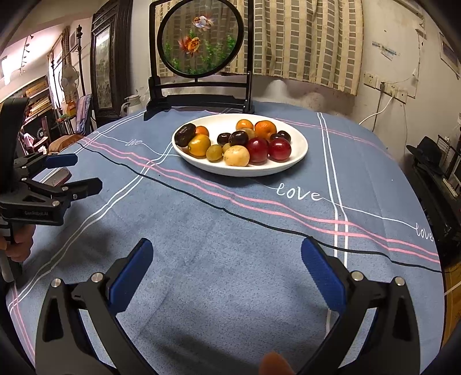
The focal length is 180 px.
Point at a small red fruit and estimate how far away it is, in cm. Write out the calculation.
Pixel: (279, 147)
Endpoints: (268, 150), (291, 150)
Apparent size = 291 - 268 = 23 px
True size ≈ 3.8 cm
Distance from the camera = focal length · true size / apparent size = 180 · 3.8 / 23 = 29.7 cm
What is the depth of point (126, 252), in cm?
16.5
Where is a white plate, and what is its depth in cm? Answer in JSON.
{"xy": [224, 123], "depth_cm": 40.7}
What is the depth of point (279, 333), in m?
0.105
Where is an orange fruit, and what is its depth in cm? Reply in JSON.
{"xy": [264, 128], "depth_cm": 32.7}
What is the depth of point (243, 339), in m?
0.103
